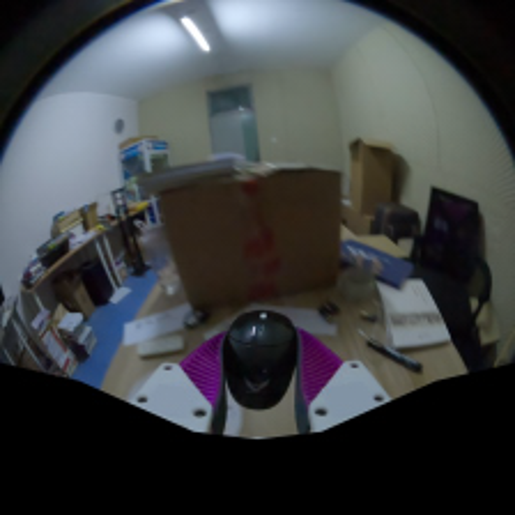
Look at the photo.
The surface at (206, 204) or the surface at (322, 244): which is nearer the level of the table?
The surface at (322, 244)
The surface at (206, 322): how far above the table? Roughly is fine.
0.00 metres
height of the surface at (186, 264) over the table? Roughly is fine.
0.14 metres
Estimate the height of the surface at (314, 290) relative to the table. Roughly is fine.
0.00 metres
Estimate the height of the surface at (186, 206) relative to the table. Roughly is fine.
0.28 metres
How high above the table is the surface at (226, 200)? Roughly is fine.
0.27 metres
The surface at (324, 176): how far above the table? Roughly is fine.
0.30 metres
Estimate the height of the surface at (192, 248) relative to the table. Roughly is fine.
0.18 metres
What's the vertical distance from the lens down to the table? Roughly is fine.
0.34 metres
